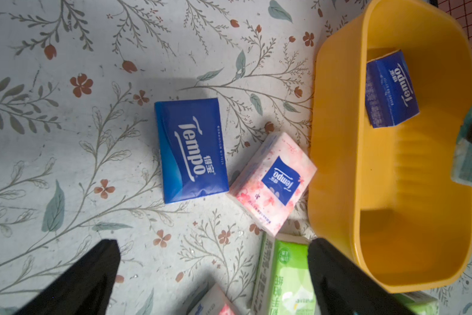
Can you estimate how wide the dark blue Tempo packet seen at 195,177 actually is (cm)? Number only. 5.0
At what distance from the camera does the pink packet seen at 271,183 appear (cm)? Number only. 17.6
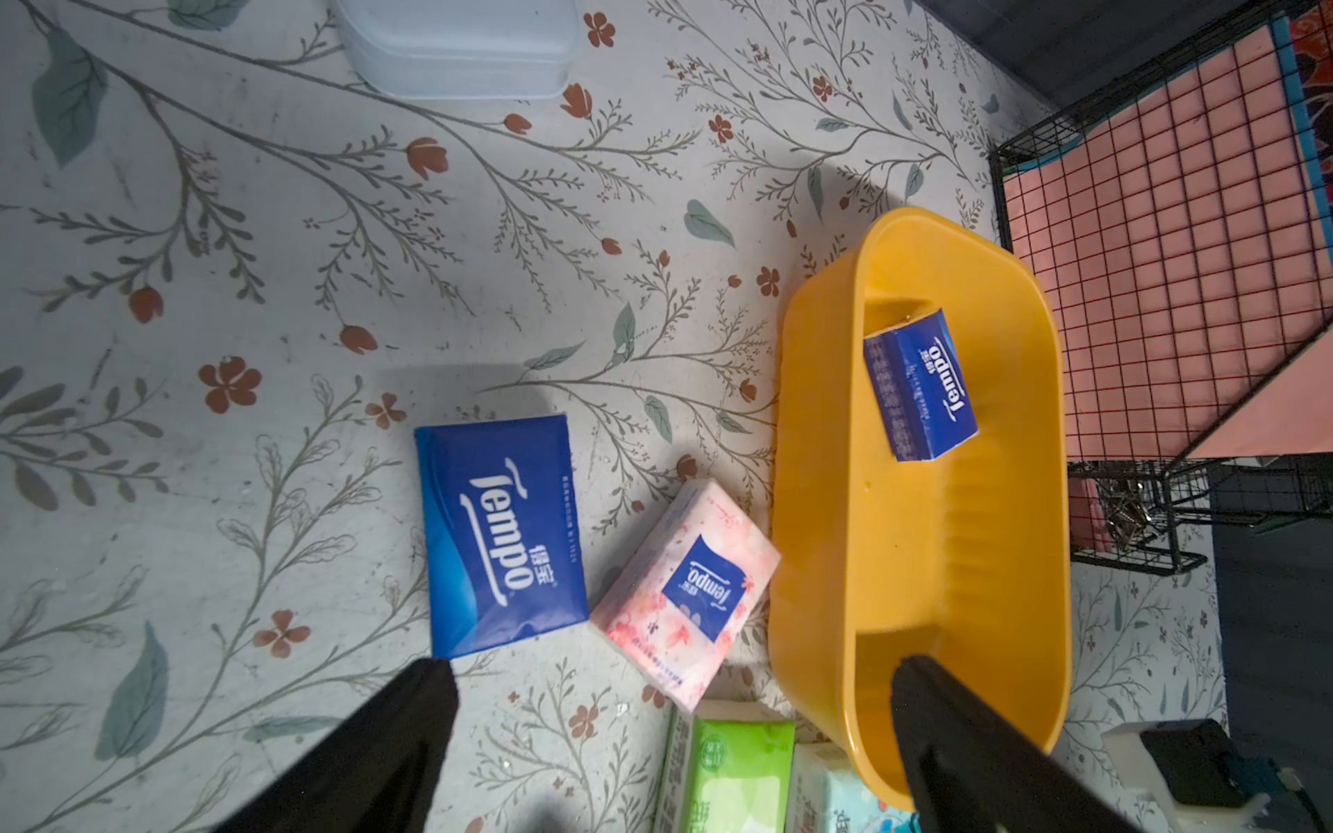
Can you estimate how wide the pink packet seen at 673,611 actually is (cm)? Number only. 7.2
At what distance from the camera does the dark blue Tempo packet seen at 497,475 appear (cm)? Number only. 16.3
